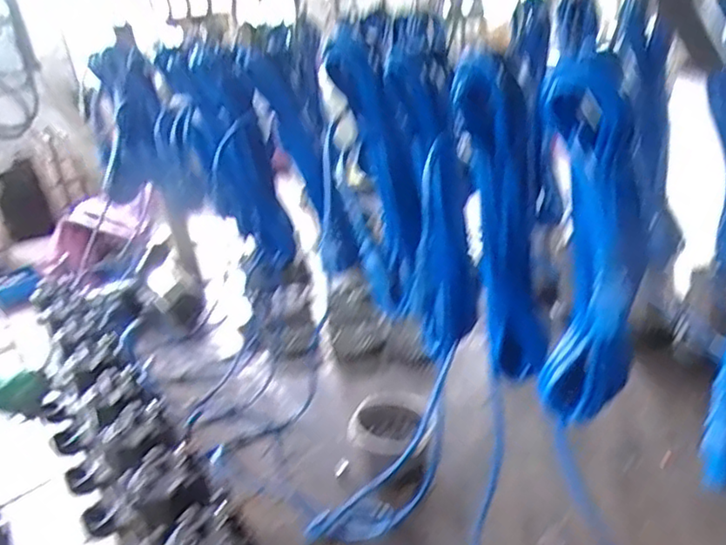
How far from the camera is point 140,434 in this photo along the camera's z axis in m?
0.905

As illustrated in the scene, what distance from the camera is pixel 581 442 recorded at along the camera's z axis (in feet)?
3.514

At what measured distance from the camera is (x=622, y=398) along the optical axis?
105.1 cm

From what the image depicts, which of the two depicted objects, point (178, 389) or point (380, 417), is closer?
point (380, 417)

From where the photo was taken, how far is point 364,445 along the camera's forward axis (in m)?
1.145

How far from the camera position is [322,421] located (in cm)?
124.4

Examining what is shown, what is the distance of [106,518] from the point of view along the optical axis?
1043 millimetres

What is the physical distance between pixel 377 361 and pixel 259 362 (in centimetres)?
28.7

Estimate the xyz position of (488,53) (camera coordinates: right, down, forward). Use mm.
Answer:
(101, -176, 532)

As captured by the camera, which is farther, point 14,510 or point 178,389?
point 14,510

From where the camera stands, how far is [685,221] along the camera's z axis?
104.5 centimetres

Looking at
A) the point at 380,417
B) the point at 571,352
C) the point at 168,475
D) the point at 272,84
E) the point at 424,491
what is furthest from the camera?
the point at 380,417

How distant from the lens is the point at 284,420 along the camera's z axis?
1.252 meters

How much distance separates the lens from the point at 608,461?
106.1 cm

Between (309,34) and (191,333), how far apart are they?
989 millimetres

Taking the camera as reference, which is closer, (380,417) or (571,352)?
(571,352)

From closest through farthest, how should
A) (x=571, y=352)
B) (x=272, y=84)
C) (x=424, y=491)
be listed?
1. (x=571, y=352)
2. (x=272, y=84)
3. (x=424, y=491)

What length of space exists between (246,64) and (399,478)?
0.644 m

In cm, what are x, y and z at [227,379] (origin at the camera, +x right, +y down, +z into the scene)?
(-29.9, 23.6, 146.0)

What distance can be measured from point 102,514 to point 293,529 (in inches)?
12.65

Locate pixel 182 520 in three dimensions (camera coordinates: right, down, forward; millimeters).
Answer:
(-203, 278, 741)

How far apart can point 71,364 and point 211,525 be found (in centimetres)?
60.8

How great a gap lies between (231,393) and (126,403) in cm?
46.9
